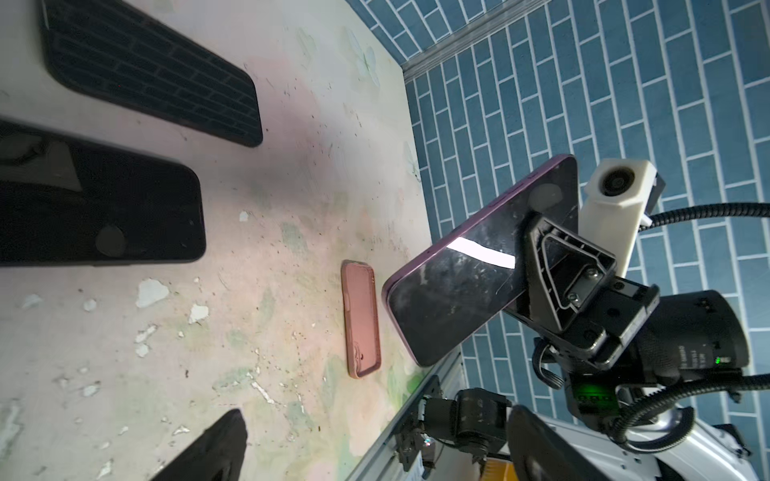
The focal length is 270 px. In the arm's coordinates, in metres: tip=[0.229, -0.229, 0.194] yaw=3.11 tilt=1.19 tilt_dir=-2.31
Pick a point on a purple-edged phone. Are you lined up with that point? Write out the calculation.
Purple-edged phone: pixel (466, 277)
Spot straight below the gripper: (145, 392)
Gap right in the picture ≈ 0.063 m
Gap up in the picture ≈ 0.058 m
Picture right, in the arm's axes = (cos(yaw), sin(yaw)) = (cos(3.11), sin(3.11)) = (-1.000, 0.032)
Picture up, in the arm's axes = (-sin(yaw), cos(yaw)) = (-0.032, -1.000)
Move = gap right * picture right + gap up * picture up = 0.063 * (-1.000, 0.032) + 0.058 * (-0.032, -1.000) = (-0.065, -0.056) m
Goal = tip + move = (0.229, -0.229) + (-0.065, -0.056) = (0.164, -0.285) m
Length of the move = sqrt((-0.065)^2 + (-0.056)^2) = 0.086 m
Lined up (within 0.02 m)? 0.086 >= 0.02, so no
